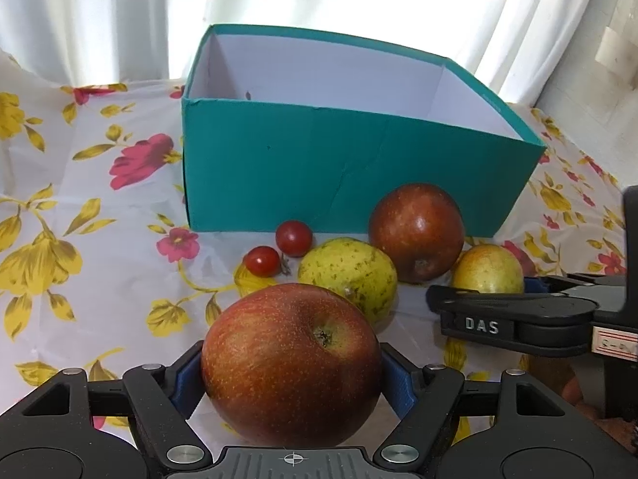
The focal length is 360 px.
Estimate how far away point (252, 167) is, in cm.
23.4
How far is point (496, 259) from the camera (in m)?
0.22
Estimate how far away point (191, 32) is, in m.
0.40
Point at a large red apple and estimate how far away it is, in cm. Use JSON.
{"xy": [291, 363], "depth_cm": 10.2}
